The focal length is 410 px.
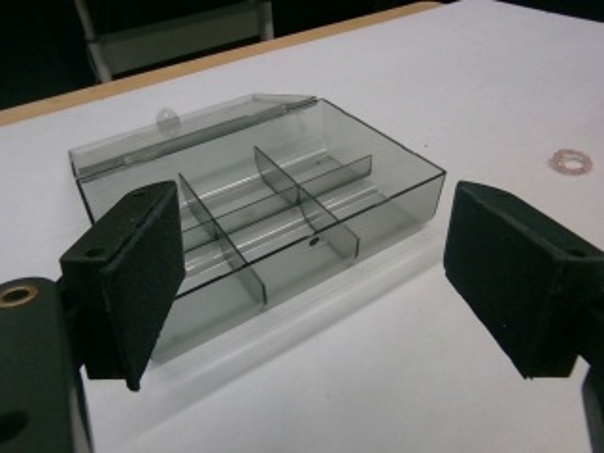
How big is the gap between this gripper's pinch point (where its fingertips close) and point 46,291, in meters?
0.062

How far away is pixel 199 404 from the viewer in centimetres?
18.4

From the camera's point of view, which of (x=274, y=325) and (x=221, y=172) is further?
(x=221, y=172)

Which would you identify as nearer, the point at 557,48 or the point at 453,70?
the point at 453,70

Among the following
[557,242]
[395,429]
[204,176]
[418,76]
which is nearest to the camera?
[557,242]

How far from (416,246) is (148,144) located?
0.243m

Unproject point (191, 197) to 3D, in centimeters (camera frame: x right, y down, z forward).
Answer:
(-7.4, -2.0, 27.2)

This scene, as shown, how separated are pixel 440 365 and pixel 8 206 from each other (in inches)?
12.59

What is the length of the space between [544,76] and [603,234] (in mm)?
255

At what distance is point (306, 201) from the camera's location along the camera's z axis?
26.3cm

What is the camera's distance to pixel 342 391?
18.6 cm

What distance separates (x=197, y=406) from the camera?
18.3 centimetres

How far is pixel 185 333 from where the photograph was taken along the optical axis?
0.627 ft

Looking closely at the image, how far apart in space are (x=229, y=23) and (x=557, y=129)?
1.786 meters

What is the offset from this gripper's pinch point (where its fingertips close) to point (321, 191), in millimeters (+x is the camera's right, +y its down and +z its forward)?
(12, -19, 172)

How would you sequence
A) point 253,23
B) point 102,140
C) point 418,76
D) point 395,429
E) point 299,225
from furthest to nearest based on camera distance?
point 253,23 → point 418,76 → point 102,140 → point 299,225 → point 395,429

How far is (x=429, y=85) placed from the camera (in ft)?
1.423

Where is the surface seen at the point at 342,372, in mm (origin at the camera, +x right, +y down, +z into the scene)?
(19, 69, 194)

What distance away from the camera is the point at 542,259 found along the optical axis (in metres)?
0.076

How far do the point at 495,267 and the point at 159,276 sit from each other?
0.243 ft

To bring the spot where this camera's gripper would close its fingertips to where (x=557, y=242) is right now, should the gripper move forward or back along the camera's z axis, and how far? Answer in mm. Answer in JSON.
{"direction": "back", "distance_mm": 30}

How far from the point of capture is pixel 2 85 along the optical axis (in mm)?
1467

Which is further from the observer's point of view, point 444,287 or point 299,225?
point 299,225

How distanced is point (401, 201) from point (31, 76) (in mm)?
1765

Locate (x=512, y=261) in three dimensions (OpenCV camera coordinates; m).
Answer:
(0.043, 0.007, 0.085)

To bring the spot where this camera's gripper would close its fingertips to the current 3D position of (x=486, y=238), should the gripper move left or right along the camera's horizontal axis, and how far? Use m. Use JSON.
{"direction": "right", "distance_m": 0.041}

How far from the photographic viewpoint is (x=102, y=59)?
1.596 meters
